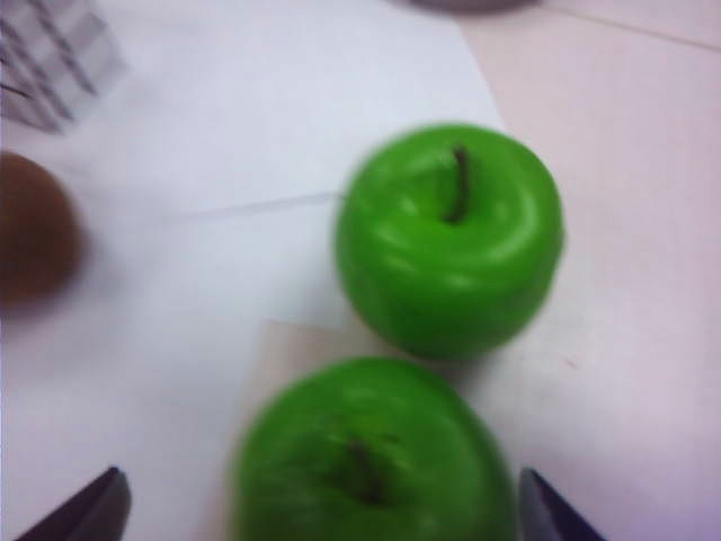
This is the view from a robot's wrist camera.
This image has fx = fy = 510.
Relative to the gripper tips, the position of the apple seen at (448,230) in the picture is higher.
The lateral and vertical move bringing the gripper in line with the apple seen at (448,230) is 3.3 cm right and 1.5 cm up.
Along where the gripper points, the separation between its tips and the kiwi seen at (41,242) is 10.6 cm.
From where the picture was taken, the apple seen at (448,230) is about 15.6 cm away.
